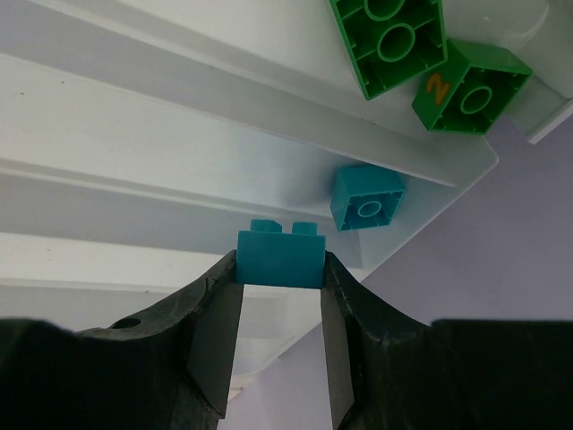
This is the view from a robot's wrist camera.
Held up as a printed transparency and seen from its printed side, which side of the teal-blue lego @ (273, 257) would the lime green lego @ (462, 98) be on, right or left?
A: left
B: right
=> B: right
To swap the teal-blue lego @ (273, 257) and the lime green lego @ (462, 98), which way should someone at the camera slide the lime green lego @ (462, 98), right or left?
A: left
B: right
=> A: left
